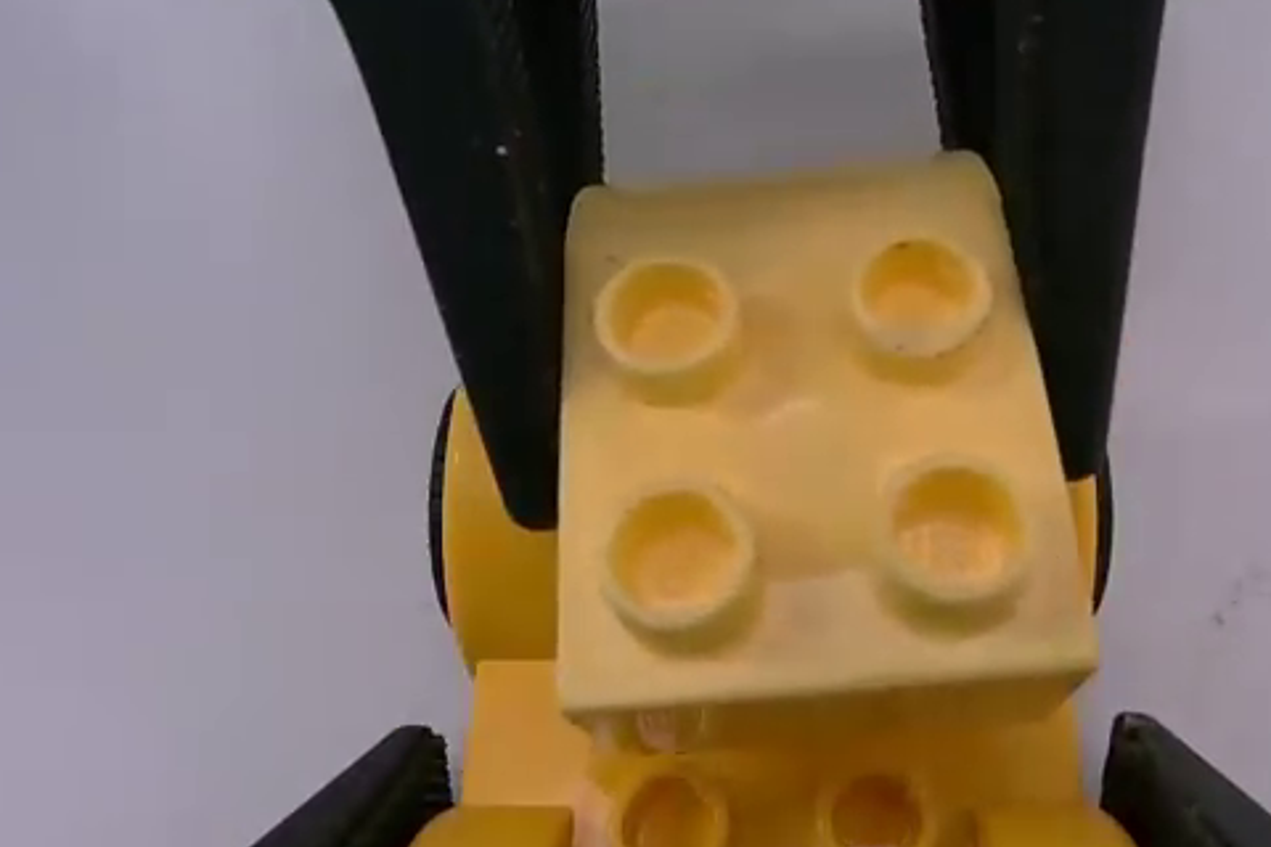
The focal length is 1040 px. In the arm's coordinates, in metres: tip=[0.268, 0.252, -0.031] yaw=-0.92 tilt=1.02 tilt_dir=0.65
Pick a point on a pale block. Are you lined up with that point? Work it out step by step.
Pale block: at (822, 453)
Spot straight below the gripper: (770, 781)
Gap right in the image ≈ 0.004 m
Gap up in the image ≈ 0.013 m
Image right, in the arm's axes = (cos(yaw), sin(yaw)) = (cos(-0.92), sin(-0.92)) = (0.606, -0.796)
Image up, in the arm's axes = (-sin(yaw), cos(yaw)) = (0.796, 0.606)
Move = gap right × image right + gap up × image up = 0.004 × (0.606, -0.796) + 0.013 × (0.796, 0.606) = (0.013, 0.005) m
Target = tip + move = (0.268, 0.252) + (0.013, 0.005) = (0.281, 0.257) m
Length of the move = √(0.013² + 0.005²) = 0.014 m
Lined up (within 0.02 m)? 0.014 < 0.02, so yes
